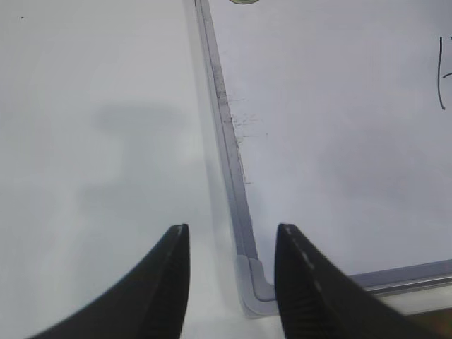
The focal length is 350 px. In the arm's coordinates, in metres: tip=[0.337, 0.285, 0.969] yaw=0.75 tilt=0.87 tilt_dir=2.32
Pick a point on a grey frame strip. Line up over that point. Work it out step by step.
Grey frame strip: at (405, 279)
Spot straight below the gripper: (229, 312)
Gap right in the picture ≈ 0.141 m
Gap up in the picture ≈ 0.025 m
Picture right, in the arm's axes = (cos(yaw), sin(yaw)) = (cos(0.75), sin(0.75)) = (0.732, 0.682)
Picture up, in the arm's axes = (-sin(yaw), cos(yaw)) = (-0.682, 0.732)
Move = gap right * picture right + gap up * picture up = 0.141 * (0.732, 0.682) + 0.025 * (-0.682, 0.732) = (0.086, 0.114) m
Goal = tip + move = (0.337, 0.285) + (0.086, 0.114) = (0.423, 0.399) m
Distance to move = sqrt(0.086^2 + 0.114^2) = 0.143 m
Lined up before the move (within 0.02 m)? 0.143 >= 0.02, so no
